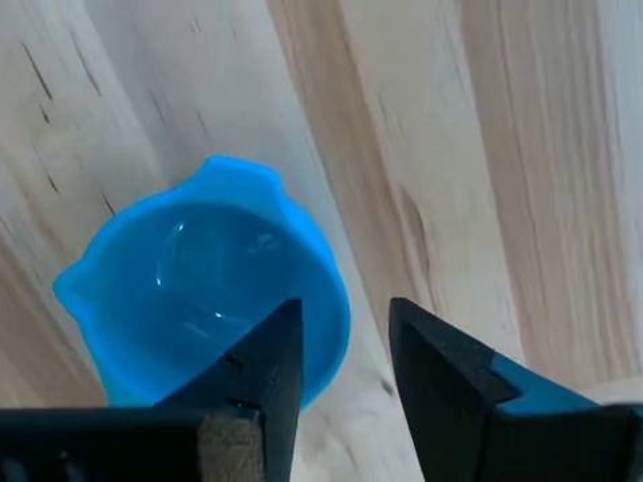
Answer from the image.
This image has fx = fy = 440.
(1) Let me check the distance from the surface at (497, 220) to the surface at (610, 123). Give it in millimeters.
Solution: 38 millimetres.
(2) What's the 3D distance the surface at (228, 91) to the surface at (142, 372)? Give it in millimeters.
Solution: 79 millimetres.
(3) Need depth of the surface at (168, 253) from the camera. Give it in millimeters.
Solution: 126 millimetres.
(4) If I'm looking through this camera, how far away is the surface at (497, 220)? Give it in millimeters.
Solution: 130 millimetres.
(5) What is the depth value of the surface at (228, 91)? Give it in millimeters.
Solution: 117 millimetres.
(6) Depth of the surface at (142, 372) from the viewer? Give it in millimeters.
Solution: 114 millimetres.
